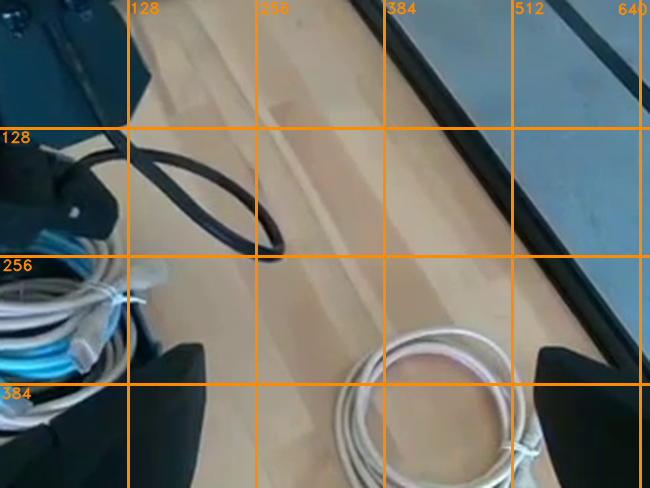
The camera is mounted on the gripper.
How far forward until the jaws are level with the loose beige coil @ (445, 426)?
~317 mm.

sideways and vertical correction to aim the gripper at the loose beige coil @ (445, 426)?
Right by 87 mm; down by 232 mm.

